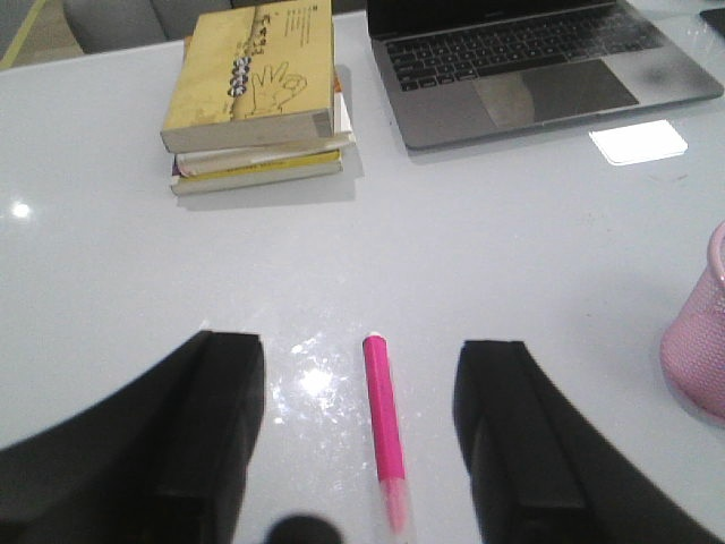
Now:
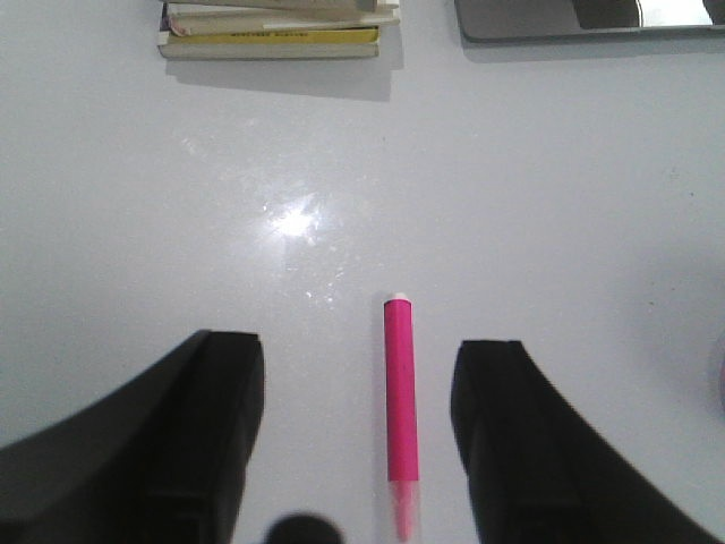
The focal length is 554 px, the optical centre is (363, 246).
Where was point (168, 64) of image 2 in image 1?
[179, 199]
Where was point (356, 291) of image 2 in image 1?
[338, 339]
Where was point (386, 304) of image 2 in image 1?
[364, 342]
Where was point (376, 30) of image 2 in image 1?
[338, 152]
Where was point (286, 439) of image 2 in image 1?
[285, 465]
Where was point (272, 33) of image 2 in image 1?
[258, 165]
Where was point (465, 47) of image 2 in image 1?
[409, 155]
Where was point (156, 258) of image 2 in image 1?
[171, 337]
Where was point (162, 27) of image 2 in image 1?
[174, 173]
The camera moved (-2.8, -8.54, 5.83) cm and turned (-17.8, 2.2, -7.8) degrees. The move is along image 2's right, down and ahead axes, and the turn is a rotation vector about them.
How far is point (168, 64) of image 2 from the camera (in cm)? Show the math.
Match in image 1: (179, 199)
Lens distortion: small
Without the rotation = (179, 199) rotated by (17.8, -2.2, 7.8) degrees = (159, -17)
Parallax in y = -17 - 64 = -81 px
Pixels from centre = -17 - 246 = -263 px
Depth = (focal length * move down - pixels from centre * move ahead) / parallax = (554 * (-8.54) - (-263) * 5.83) / (-81) = (-4731.16 - (-1533.29)) / (-81) = -3197.87 / (-81) = 39.5 cm
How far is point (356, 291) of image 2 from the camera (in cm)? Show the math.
Match in image 1: (338, 339)
Lens distortion: small
Without the rotation = (338, 339) rotated by (17.8, -2.2, 7.8) degrees = (316, 160)
Parallax in y = 160 - 291 = -131 px
Pixels from centre = 160 - 246 = -86 px
Depth = (focal length * move down - pixels from centre * move ahead) / parallax = (554 * (-8.54) - (-86) * 5.83) / (-131) = (-4731.16 - (-501.38)) / (-131) = -4229.78 / (-131) = 32.3 cm
